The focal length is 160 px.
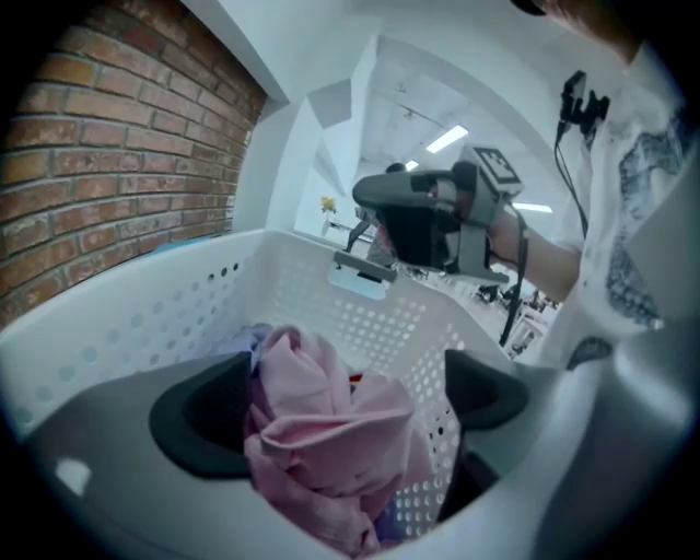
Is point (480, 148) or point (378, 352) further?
point (378, 352)

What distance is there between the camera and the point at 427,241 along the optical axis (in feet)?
0.56

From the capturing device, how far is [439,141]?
2602 millimetres

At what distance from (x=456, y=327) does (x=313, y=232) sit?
1257 millimetres

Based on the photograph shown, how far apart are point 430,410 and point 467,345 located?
8.2cm

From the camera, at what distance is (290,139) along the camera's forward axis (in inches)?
23.97

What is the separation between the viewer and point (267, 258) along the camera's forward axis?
0.619 feet

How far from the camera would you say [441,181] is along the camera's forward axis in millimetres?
139

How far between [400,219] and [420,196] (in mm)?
32

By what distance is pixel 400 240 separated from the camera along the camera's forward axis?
17.8 centimetres

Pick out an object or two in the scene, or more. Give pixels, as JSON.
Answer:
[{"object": "crumpled pink laundry", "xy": [327, 438]}]

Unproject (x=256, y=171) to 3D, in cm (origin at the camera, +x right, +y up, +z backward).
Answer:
(-44.5, 47.4, -63.7)

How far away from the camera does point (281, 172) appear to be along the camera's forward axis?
2.212ft

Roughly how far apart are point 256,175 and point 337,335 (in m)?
0.81

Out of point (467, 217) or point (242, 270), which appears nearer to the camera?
point (467, 217)

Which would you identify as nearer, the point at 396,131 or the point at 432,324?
the point at 432,324

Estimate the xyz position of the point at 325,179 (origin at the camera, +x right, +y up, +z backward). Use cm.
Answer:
(-42.2, 148.0, -241.8)

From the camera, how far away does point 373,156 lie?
4485mm
